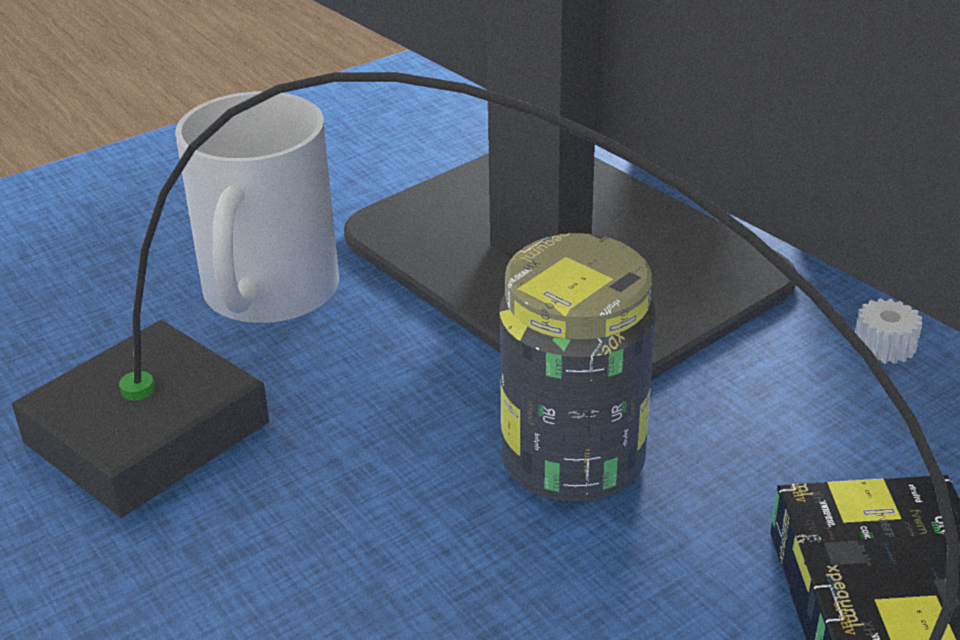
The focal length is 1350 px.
The range offset of the mug seen at column 261, row 208 beyond the jar seen at column 576, row 366 is 127 millimetres.
Weighing the surface at column 656, row 288 against the monitor seen at column 707, row 108 for camera distance, the nearer is the monitor seen at column 707, row 108.
The gear seen at column 889, row 329 lies at roughly 672 millimetres from the camera.
From the viewpoint of this photo, the surface at column 614, row 293 is 548 millimetres away.
In this image, the depth of the surface at column 682, row 331 is roughly 688 millimetres.
The surface at column 928, row 82 appears at a camera distance of 521 millimetres.
